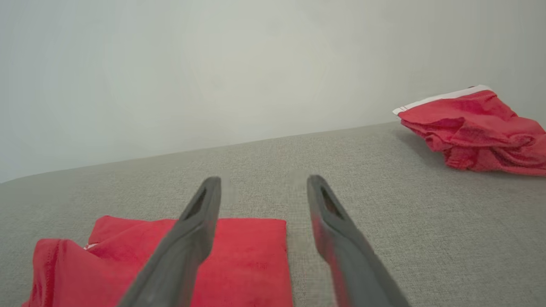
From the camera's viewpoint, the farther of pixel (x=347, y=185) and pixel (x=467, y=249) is pixel (x=347, y=185).
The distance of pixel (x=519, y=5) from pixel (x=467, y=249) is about 58.6 cm.
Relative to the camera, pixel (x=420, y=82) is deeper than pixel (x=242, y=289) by 39.6 cm.
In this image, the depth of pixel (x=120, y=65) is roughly 60.4 cm.
